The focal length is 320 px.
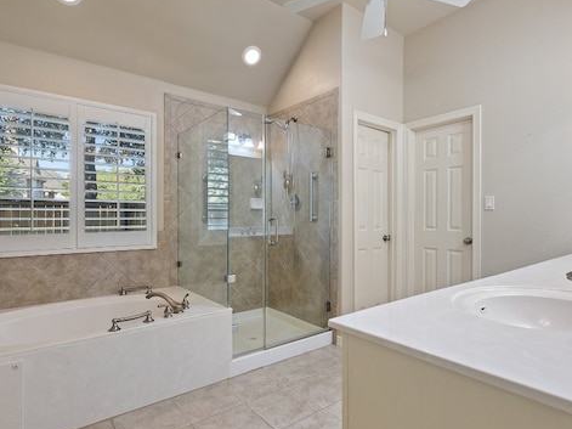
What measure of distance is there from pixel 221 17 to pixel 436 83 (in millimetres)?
2095

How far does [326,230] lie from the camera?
3.08 meters

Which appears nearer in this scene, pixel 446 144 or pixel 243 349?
pixel 243 349

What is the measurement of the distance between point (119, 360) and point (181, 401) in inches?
18.6

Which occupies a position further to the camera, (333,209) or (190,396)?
(333,209)

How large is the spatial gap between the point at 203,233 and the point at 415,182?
2.21 metres

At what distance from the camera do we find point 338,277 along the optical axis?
2.92m

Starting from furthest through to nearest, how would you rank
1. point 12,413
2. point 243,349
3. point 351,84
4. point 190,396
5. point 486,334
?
point 351,84 > point 243,349 > point 190,396 > point 12,413 > point 486,334

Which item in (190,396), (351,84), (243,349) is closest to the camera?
(190,396)

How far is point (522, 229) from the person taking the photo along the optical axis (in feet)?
8.46

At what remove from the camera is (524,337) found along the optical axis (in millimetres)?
726

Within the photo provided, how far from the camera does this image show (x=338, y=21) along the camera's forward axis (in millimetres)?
2950

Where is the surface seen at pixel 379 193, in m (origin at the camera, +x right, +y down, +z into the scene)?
(0.97, -0.21, 3.34)

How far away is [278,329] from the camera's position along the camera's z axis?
2.97 meters

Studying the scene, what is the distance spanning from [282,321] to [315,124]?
1.96 metres

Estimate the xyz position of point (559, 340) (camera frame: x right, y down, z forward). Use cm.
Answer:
(61, 28, 70)

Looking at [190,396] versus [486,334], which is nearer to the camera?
[486,334]

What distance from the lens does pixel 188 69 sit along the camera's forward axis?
3143 mm

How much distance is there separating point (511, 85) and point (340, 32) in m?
1.50

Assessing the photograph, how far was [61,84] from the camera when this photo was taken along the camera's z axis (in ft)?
8.66

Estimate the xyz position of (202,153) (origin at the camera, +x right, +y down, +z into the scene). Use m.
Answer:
(-0.78, -0.56, 3.05)

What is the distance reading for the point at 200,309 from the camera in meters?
2.40

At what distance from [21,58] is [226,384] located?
284cm
